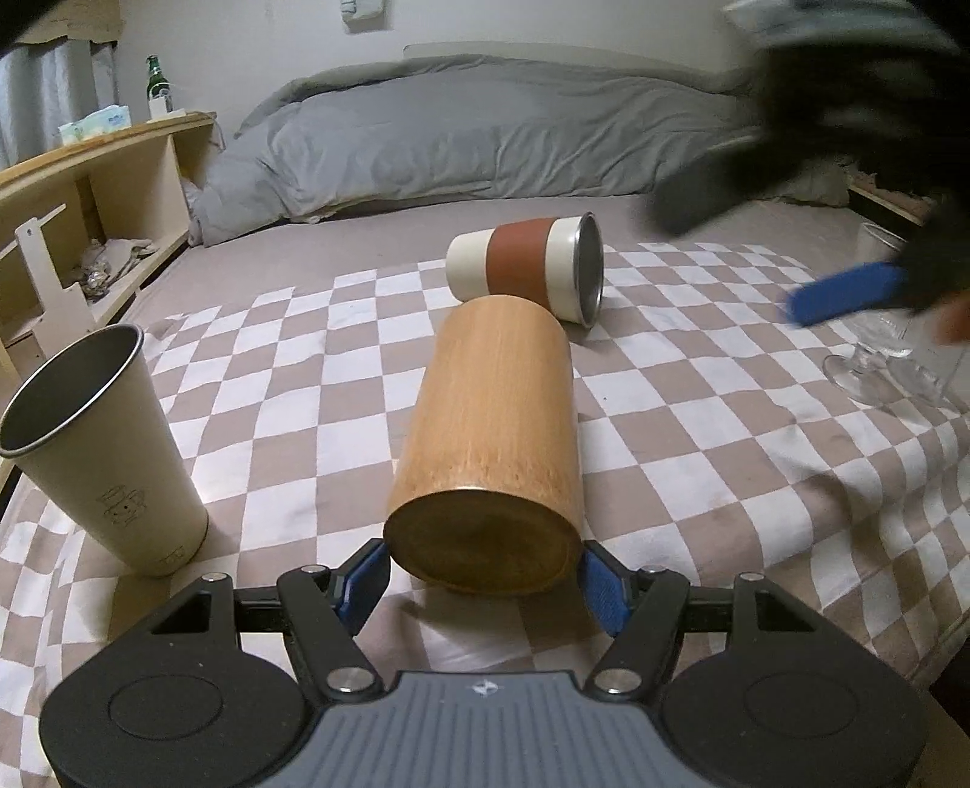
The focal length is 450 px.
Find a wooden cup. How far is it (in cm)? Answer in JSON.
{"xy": [491, 448], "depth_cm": 13.6}
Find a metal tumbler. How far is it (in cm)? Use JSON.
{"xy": [103, 448], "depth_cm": 12.2}
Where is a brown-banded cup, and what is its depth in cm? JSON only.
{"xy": [528, 276], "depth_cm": 28.5}
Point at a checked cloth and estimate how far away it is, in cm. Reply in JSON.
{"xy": [698, 436], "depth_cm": 23.4}
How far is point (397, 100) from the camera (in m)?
0.818
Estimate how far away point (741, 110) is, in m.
1.031
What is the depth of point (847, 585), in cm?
16.2
